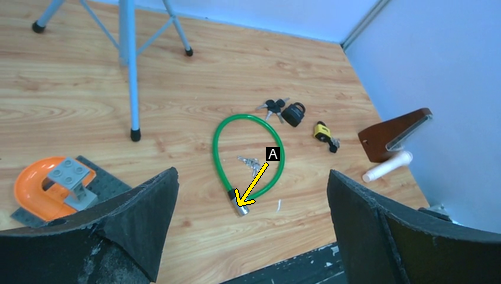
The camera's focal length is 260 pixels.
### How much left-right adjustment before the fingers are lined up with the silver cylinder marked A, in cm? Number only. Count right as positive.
-3.1

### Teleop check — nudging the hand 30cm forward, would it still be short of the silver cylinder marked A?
no

